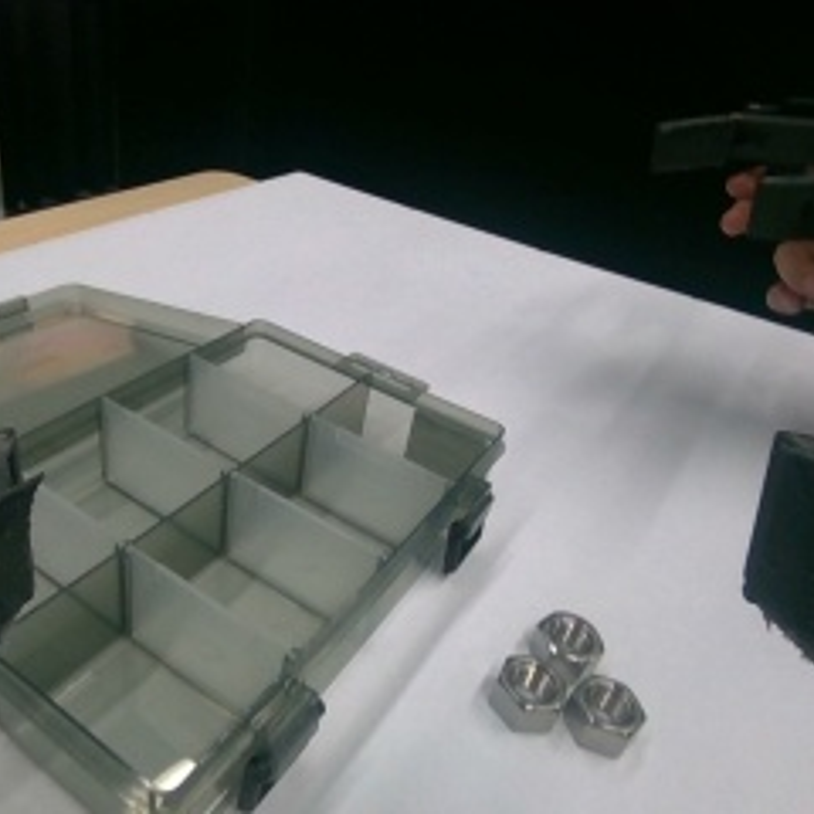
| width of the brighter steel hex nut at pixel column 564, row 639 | 2.2 cm |
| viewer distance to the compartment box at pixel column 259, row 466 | 26.6 cm |
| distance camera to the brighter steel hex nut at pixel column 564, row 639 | 25.4 cm |
